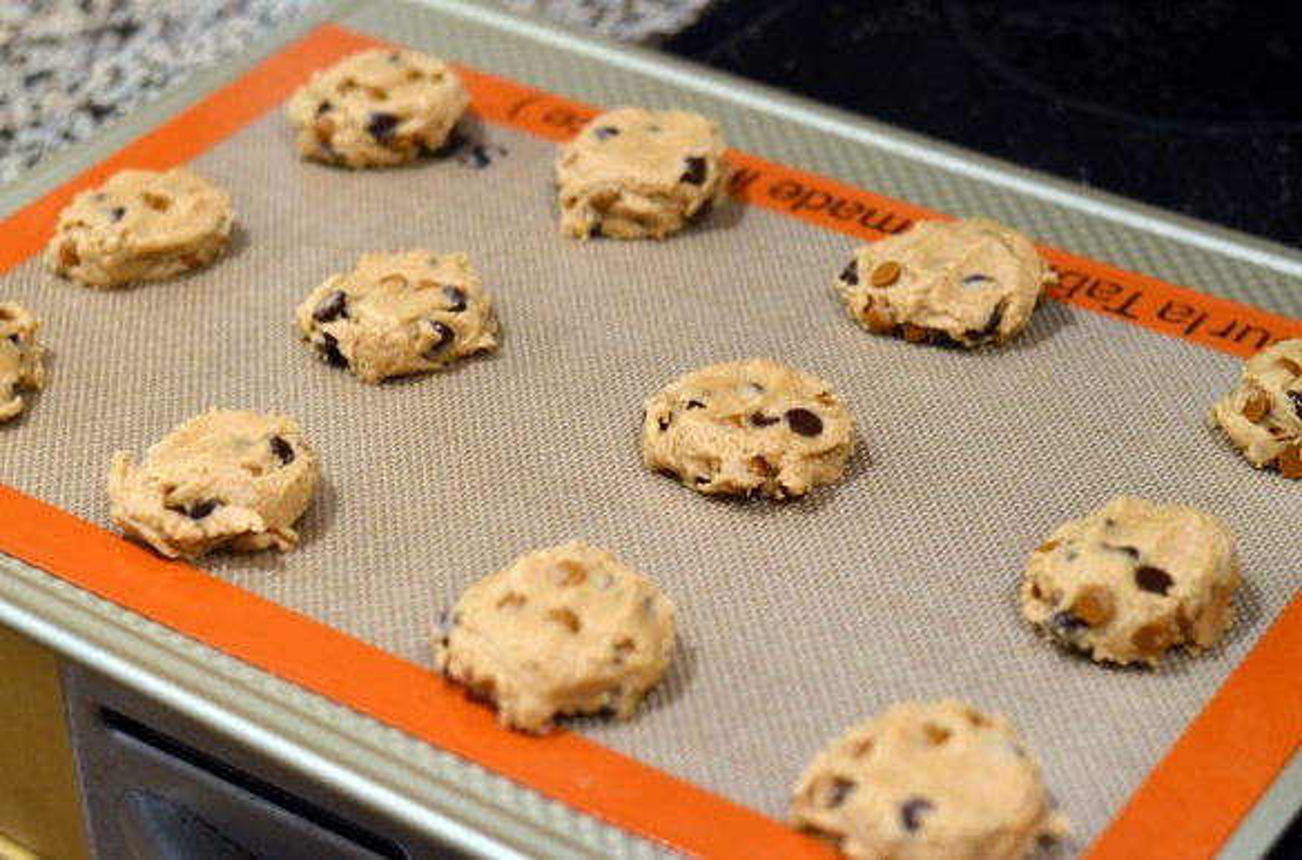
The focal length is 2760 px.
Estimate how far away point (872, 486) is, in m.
0.752
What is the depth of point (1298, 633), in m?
0.703
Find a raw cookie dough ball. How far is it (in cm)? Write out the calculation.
Location: (558, 638)
Opposite edges: (435, 651), (672, 624)
Apparent size = sqrt((672 - 435)^2 + (651 - 624)^2) = 239 px
Physical size ≈ 5.8 cm
Distance from the camera = focal length * physical size / apparent size = 2760 * 5.8 / 239 = 67.0 cm
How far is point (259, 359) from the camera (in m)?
0.797
